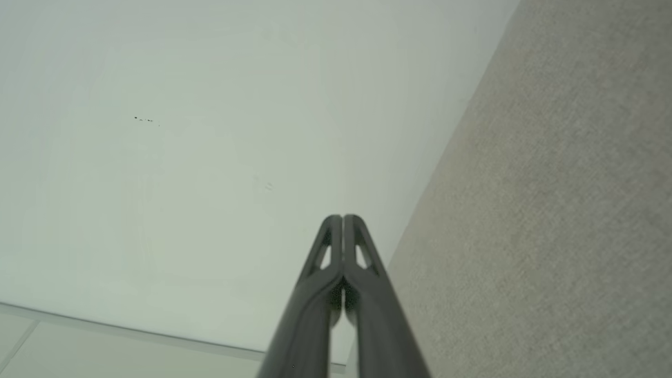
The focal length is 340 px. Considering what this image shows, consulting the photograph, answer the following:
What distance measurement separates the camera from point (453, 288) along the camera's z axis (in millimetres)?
300

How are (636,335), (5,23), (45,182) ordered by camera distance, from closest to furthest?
1. (636,335)
2. (5,23)
3. (45,182)

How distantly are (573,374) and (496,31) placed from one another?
1.656ft

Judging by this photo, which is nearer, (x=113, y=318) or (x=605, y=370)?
(x=605, y=370)

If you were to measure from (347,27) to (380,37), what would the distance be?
0.05 metres

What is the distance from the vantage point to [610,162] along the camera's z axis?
0.564ft

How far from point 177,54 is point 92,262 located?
1.800 feet

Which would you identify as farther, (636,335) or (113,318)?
(113,318)

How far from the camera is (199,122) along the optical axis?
624 millimetres

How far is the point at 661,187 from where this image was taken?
0.14m

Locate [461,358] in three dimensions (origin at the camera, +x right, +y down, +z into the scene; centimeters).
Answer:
(10.0, 13.5, 26.0)

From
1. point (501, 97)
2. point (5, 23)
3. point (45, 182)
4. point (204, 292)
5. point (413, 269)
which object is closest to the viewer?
point (501, 97)

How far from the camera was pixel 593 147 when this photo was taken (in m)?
0.18

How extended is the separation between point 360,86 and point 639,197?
476mm

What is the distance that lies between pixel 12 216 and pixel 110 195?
0.24 meters

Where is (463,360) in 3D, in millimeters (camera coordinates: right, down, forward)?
(101, 136, 258)

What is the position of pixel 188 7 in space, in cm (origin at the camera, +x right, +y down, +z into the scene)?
(-22.2, -27.4, 51.9)

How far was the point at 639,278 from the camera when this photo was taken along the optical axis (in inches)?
5.67

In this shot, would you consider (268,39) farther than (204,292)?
No

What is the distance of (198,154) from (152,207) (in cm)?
16.9

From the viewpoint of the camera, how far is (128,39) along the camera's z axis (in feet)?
1.77

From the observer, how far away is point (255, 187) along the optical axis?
70.7 centimetres

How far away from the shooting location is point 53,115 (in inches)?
23.88
